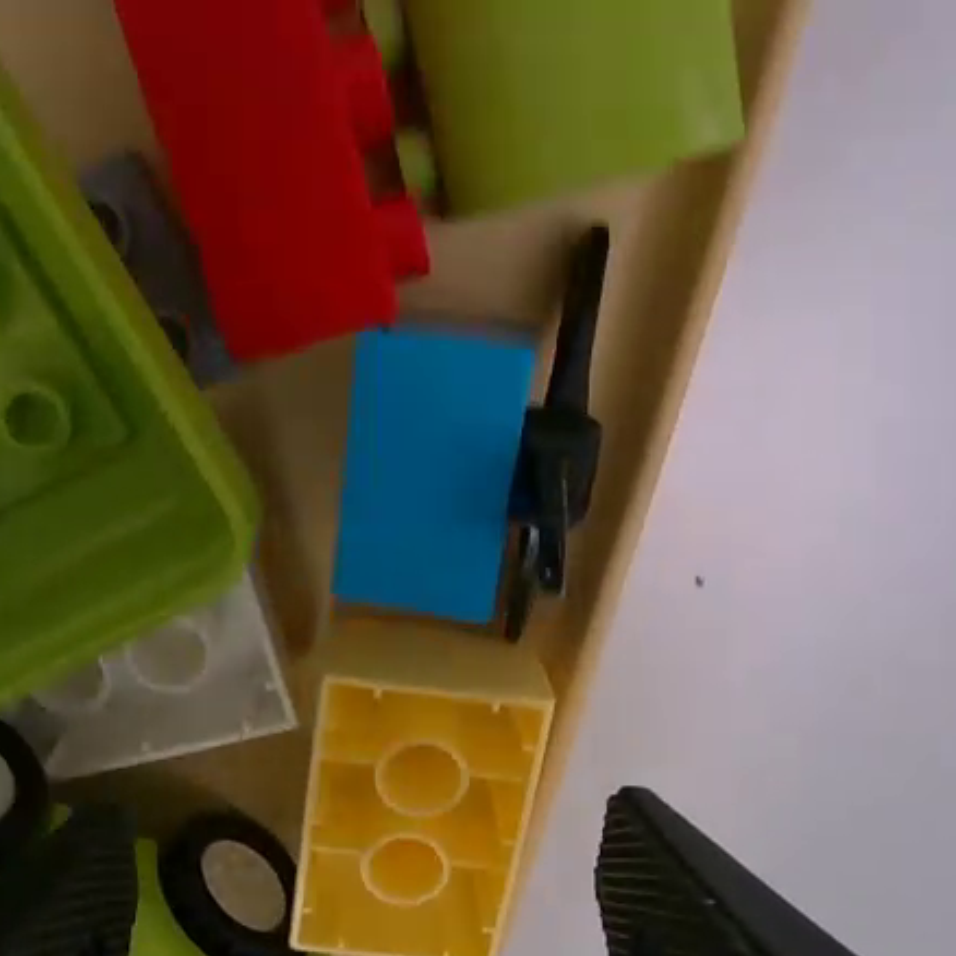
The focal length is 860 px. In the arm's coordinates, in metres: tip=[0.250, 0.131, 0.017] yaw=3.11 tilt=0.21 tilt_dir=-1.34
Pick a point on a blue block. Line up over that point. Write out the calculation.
Blue block: pixel (437, 470)
Spot straight below the gripper: (379, 732)
Offset right in the image ~ 0.007 m
Offset up in the image ~ 0.039 m
Image right, in the arm's axes = (cos(yaw), sin(yaw)) = (cos(3.11), sin(3.11)) = (-1.000, 0.032)
Image up, in the arm's axes = (-sin(yaw), cos(yaw)) = (-0.032, -1.000)
Move = offset right * image right + offset up * image up = 0.007 * (-1.000, 0.032) + 0.039 * (-0.032, -1.000) = (-0.008, -0.039) m
New position = tip + move = (0.250, 0.131) + (-0.008, -0.039) = (0.242, 0.092) m
Distance to move = sqrt((-0.008)**2 + (-0.039)**2) = 0.040 m
Lined up before the move (within 0.02 m)? 0.040 >= 0.02, so no
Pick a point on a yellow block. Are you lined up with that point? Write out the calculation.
Yellow block: pixel (424, 828)
Spot straight below the gripper: (379, 732)
Offset right in the image ~ 0.007 m
Offset up in the image ~ -0.016 m
Image right, in the arm's axes = (cos(yaw), sin(yaw)) = (cos(3.11), sin(3.11)) = (-1.000, 0.032)
Image up, in the arm's axes = (-sin(yaw), cos(yaw)) = (-0.032, -1.000)
Move = offset right * image right + offset up * image up = 0.007 * (-1.000, 0.032) + (-0.016) * (-0.032, -1.000) = (-0.006, 0.016) m
New position = tip + move = (0.250, 0.131) + (-0.006, 0.016) = (0.244, 0.147) m
Distance to move = sqrt((-0.006)**2 + 0.016**2) = 0.017 m
Lined up (within 0.02 m)? 0.017 < 0.02, so yes
